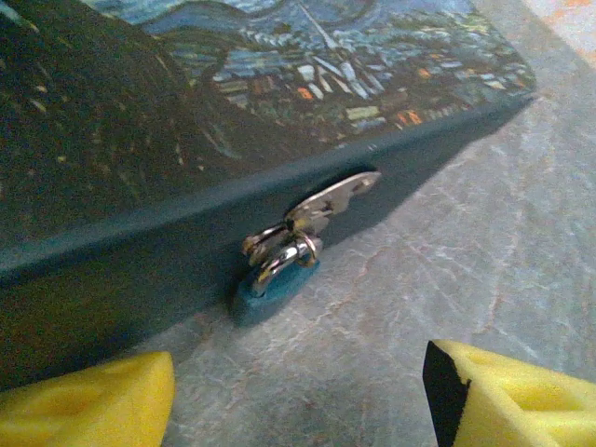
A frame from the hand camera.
Under 0.2 m from the camera, the spot at (x=338, y=345)? Yes or no? yes
Work out how far the spot at (x=214, y=390) is from the camera's viewpoint. I need it in meters. 0.103 m
Estimate depth: the spot at (x=495, y=233). I need it in meters. 0.186 m
Which one is more distant from the lens: the spot at (x=349, y=128) or the spot at (x=460, y=213)? the spot at (x=460, y=213)
